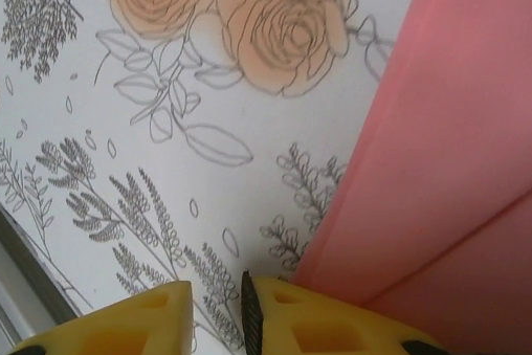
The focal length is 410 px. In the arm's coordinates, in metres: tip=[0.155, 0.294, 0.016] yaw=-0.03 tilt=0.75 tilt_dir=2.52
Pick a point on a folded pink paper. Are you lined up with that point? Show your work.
Folded pink paper: pixel (463, 133)
Going straight down, the gripper lands at: (237, 288)
Offset right in the image ≈ 0.047 m
Offset up in the image ≈ 0.038 m
Image right, in the arm's axes = (cos(yaw), sin(yaw)) = (cos(-0.03), sin(-0.03)) = (1.000, -0.030)
Image up, in the arm's axes = (-sin(yaw), cos(yaw)) = (0.030, 1.000)
Move = offset right × image right + offset up × image up = 0.047 × (1.000, -0.030) + 0.038 × (0.030, 1.000) = (0.048, 0.037) m
New position = tip + move = (0.155, 0.294) + (0.048, 0.037) = (0.203, 0.331) m
Distance to move = √(0.048² + 0.037²) = 0.061 m
Lined up (within 0.02 m)? 0.061 ≥ 0.02, so no
